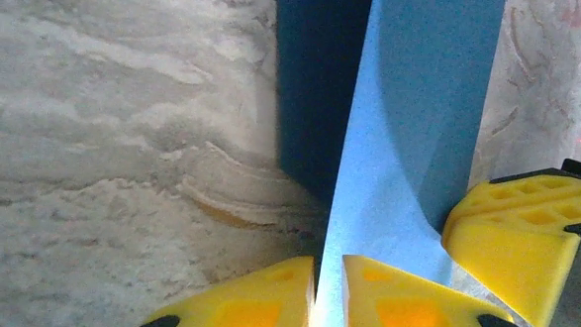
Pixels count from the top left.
the sheet at column 435, row 91 horizontal side vs hand = right
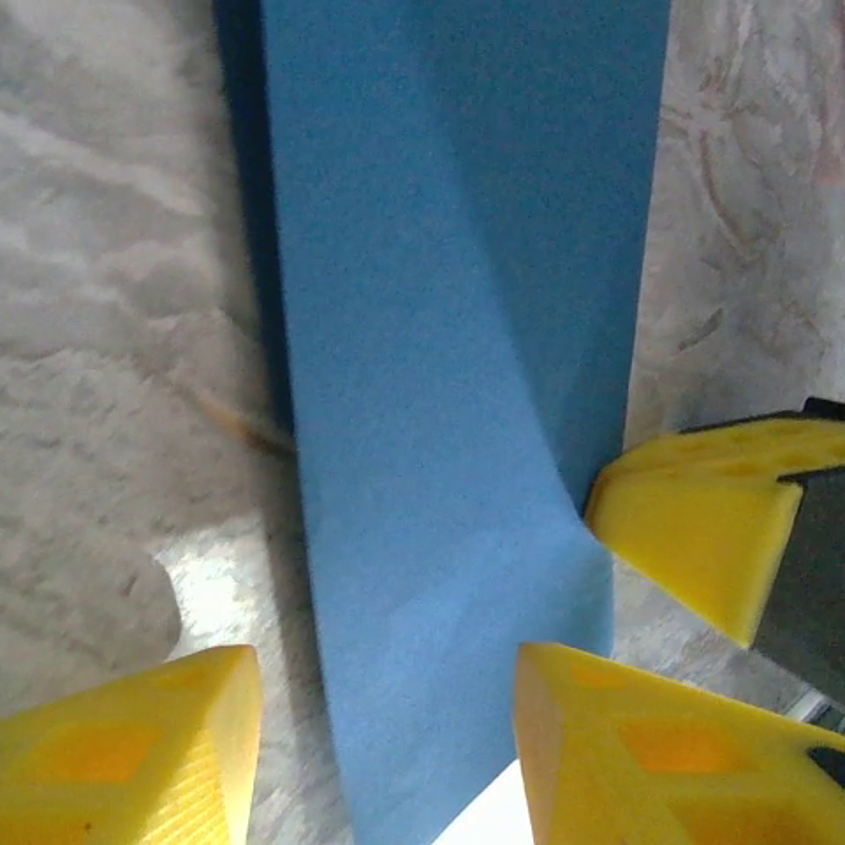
the paper at column 455, row 352 horizontal side vs hand = right
